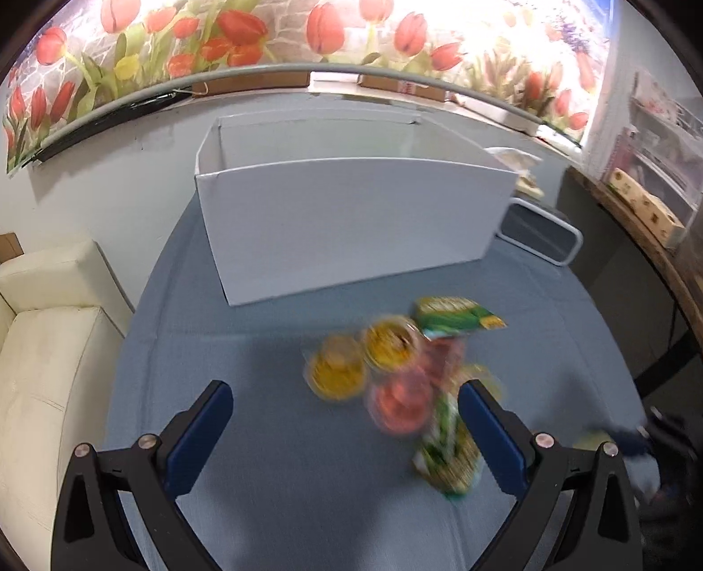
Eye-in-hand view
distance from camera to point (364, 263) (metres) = 0.24
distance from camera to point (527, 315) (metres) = 0.25
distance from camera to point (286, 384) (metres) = 0.18
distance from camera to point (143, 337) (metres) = 0.18
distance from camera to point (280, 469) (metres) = 0.14
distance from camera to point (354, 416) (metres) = 0.17
